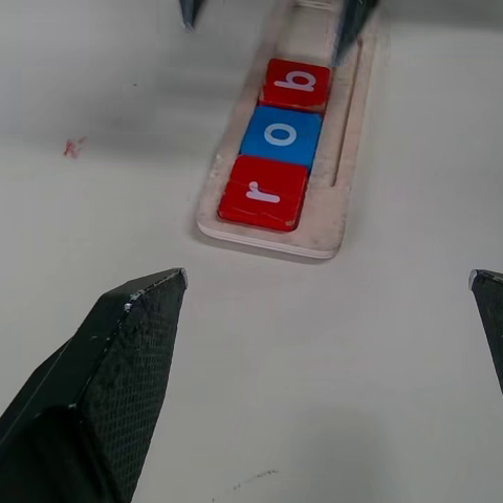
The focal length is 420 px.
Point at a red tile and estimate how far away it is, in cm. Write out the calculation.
Pixel: (263, 196)
Edges: (227, 185), (302, 200)
Span in the image = sqrt((302 - 227)**2 + (200 - 185)**2) = 76 px
Physical span ~ 3.0 cm
Distance from the camera = focal length * physical span / span in the image = 420 * 3.0 / 76 = 16.6 cm
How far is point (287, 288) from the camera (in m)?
0.15
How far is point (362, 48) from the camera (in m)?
0.22
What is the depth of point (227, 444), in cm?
12.6
